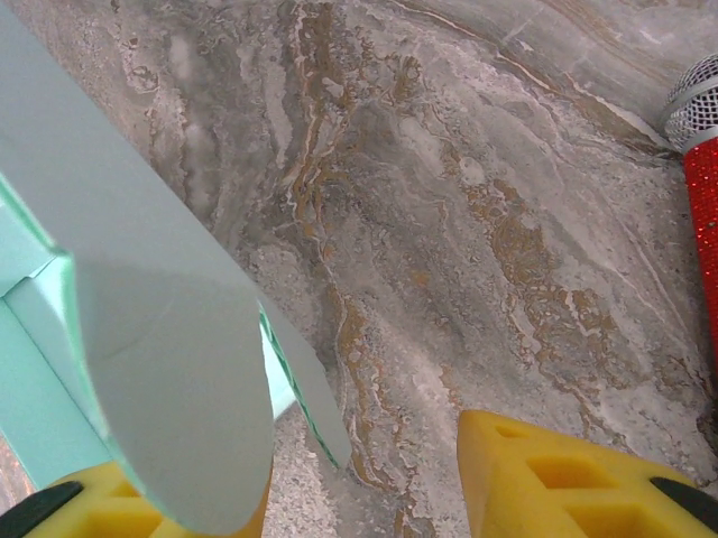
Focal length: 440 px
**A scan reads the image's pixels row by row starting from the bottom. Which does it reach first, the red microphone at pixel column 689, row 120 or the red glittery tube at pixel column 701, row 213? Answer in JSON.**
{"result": "the red glittery tube"}

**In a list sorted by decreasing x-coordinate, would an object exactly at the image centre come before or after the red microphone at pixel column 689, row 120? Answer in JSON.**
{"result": "after"}

